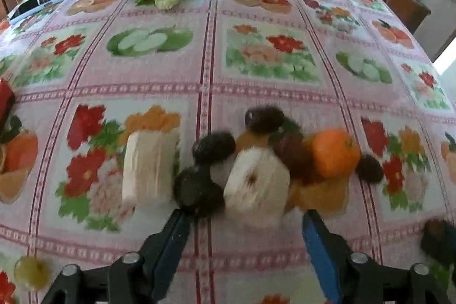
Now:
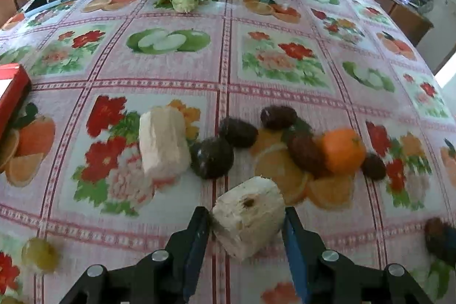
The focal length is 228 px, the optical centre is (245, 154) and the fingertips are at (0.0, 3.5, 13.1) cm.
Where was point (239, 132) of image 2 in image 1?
[222, 140]
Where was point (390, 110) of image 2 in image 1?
[387, 104]
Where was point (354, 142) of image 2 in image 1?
[347, 145]
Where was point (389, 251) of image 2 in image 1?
[385, 258]
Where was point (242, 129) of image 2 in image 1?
[223, 136]
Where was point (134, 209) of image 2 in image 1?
[116, 224]
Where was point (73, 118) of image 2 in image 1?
[54, 130]
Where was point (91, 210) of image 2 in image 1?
[75, 226]
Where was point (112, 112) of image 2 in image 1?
[92, 122]
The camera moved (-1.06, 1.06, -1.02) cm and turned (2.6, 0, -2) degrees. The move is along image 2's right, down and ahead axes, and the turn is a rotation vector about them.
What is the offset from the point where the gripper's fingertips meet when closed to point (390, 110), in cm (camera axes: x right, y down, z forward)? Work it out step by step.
Same point in image 1: (387, 104)
Lens distortion: noticeable, but triangulation still works here
Corrected for the turn = (387, 104) rotated by (-2.6, 0, 2) degrees = (387, 120)
Parallax in y = 120 - 110 = 10 px
Pixels from centre = 120 - 154 = -34 px
Depth = (focal length × move down - pixels from centre × move ahead) / parallax = (228 × 1.06 - (-34) × (-1.02)) / 10 = (241.68 - 34.68) / 10 = 207 / 10 = 20.7 cm
Right of the camera ≈ 15.7 cm
Down from the camera ≈ -4.7 cm
Offset = (right, down, depth) - fingertips = (15.7, -4.7, 20.7) - (0.0, 3.5, 13.1) = (15.7, -8.2, 7.6) cm
Is that point where the fingertips would close? no
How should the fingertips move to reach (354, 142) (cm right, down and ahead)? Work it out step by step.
Same point in image 1: (347, 145)
Lens distortion: noticeable, but triangulation still works here
Corrected for the turn = (347, 145) rotated by (-2.6, 0, 2) degrees = (347, 159)
Parallax in y = 159 - 142 = 17 px
Pixels from centre = 159 - 154 = 5 px
Depth = (focal length × move down - pixels from centre × move ahead) / parallax = (228 × 1.06 - 5 × (-1.02)) / 17 = (241.68 - (-5.1)) / 17 = 246.78 / 17 = 14.5 cm
Right of the camera ≈ 7.6 cm
Down from the camera ≈ -0.8 cm
Offset = (right, down, depth) - fingertips = (7.6, -0.8, 14.5) - (0.0, 3.5, 13.1) = (7.6, -4.3, 1.4) cm
Is that point where the fingertips would close? no
